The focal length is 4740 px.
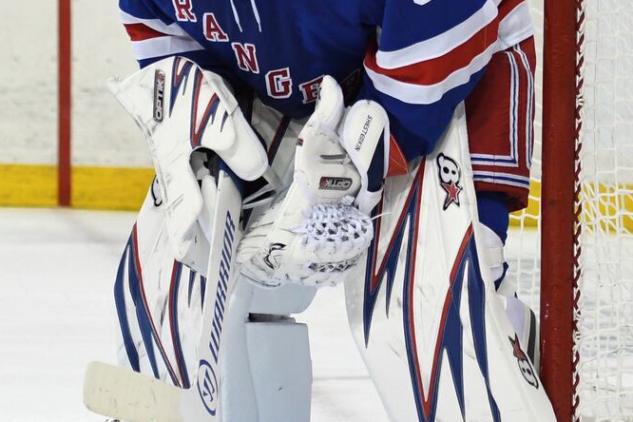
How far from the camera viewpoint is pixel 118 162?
1411 centimetres

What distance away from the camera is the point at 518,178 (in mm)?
6146

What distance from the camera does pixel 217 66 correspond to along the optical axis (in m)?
6.24

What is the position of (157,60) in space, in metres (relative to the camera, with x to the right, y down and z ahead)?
(-0.21, -0.20, 6.25)

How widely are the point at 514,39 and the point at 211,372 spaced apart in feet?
1.92

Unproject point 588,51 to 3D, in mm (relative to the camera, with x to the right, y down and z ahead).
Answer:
(391, -228, 6788)

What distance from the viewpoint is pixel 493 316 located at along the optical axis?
5.87 m

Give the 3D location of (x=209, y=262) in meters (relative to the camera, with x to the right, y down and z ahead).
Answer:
(-0.14, 0.07, 6.02)

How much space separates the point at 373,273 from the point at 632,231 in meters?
0.78

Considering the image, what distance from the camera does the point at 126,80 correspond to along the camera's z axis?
20.5ft

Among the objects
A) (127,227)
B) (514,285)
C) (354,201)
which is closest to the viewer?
(354,201)

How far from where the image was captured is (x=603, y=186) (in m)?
6.64

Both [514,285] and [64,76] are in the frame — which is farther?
[64,76]

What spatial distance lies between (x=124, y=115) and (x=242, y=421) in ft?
25.3

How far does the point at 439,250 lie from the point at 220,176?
12.6 inches

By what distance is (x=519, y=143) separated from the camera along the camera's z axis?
6.16 meters

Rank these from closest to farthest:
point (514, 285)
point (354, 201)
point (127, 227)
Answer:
1. point (354, 201)
2. point (514, 285)
3. point (127, 227)

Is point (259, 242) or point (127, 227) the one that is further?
point (127, 227)

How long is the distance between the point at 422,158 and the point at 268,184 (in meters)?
0.28

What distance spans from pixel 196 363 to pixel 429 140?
1.71 ft

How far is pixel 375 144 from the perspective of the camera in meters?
5.75

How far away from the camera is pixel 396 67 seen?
18.9ft
